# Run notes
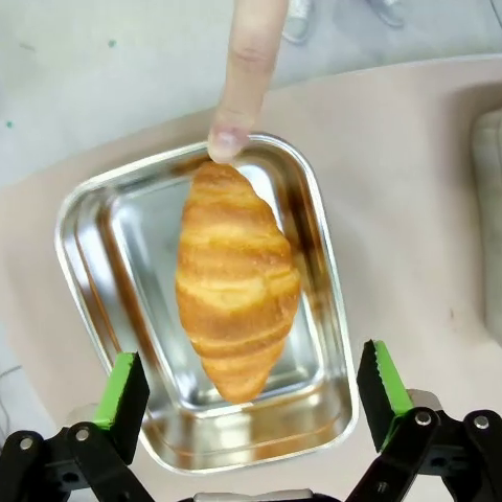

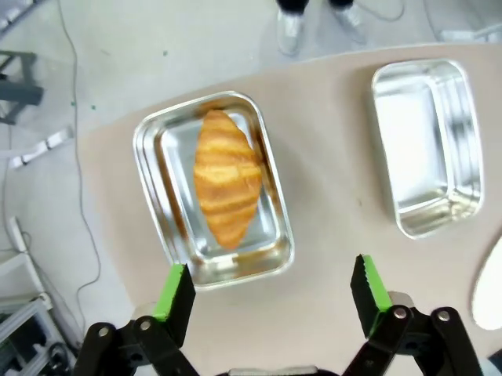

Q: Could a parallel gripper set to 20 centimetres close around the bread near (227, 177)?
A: yes
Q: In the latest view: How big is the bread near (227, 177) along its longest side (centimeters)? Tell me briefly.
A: In the real world, the longest dimension of the bread near (227, 177) is about 12.9 centimetres.
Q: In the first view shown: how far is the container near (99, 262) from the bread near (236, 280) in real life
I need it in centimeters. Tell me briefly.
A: The bread near (236, 280) and the container near (99, 262) are 7.7 centimetres apart.
